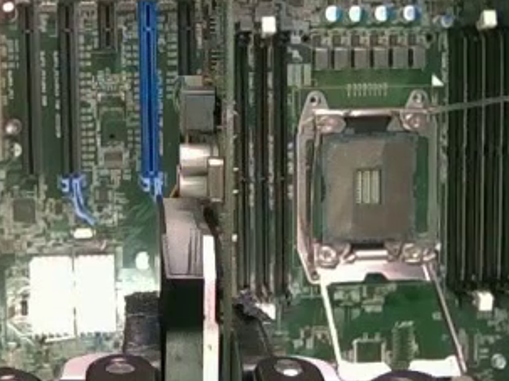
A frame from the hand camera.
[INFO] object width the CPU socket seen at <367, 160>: 8 cm.
